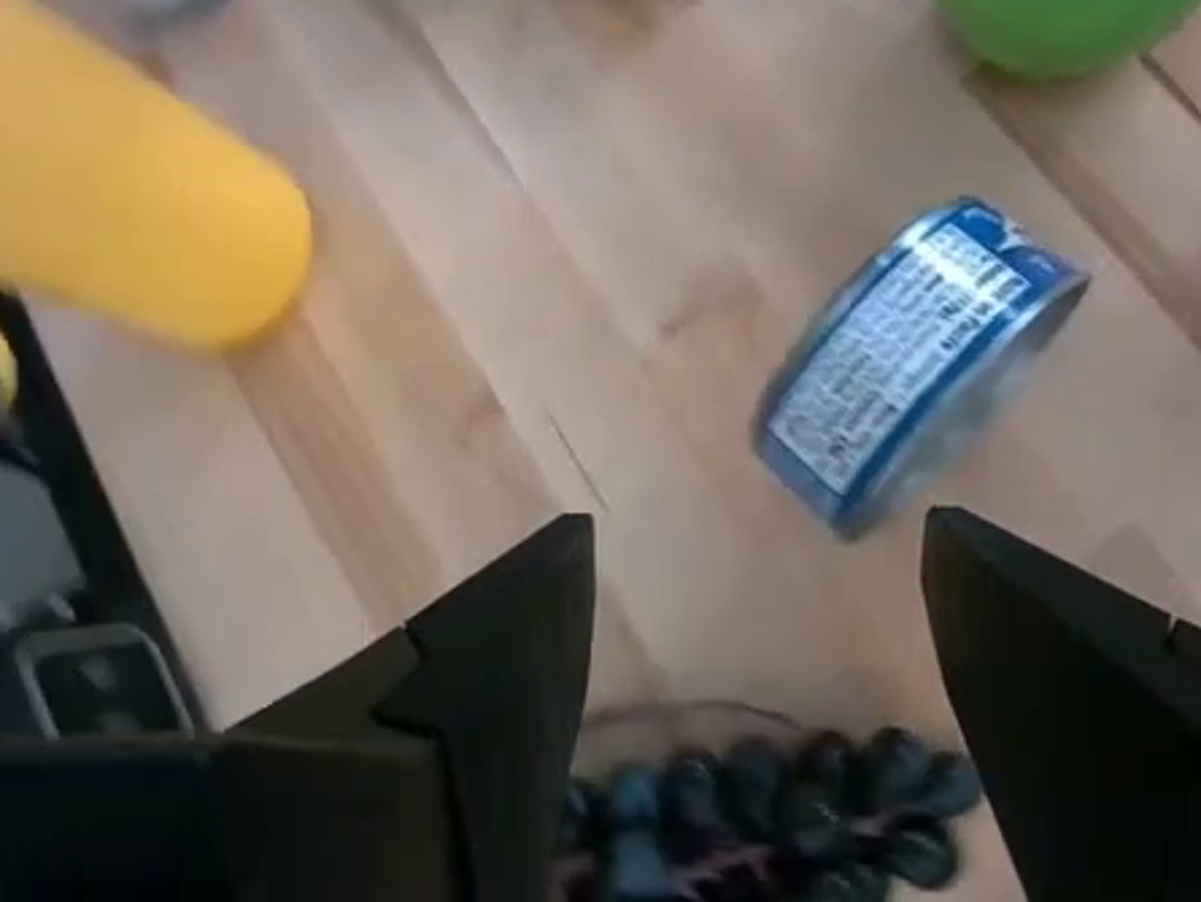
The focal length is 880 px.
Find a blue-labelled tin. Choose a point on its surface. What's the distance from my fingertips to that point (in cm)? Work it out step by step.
Where the fingertips would meet: pixel (779, 558), depth ≈ 10.9 cm
Blue-labelled tin: pixel (905, 365), depth ≈ 17.8 cm
Ahead = object depth − fingertip depth = 17.8 − 10.9 = 6.9 cm
Right of the fingertips ≈ 3.2 cm
Down from the fingertips ≈ -2.7 cm
Distance = √(ahead² + right² + down²) = √(6.9² + 3.2² + (-2.7)²) = 8.1 cm
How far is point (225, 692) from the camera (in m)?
0.290
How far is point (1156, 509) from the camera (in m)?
0.240
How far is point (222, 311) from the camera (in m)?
0.289
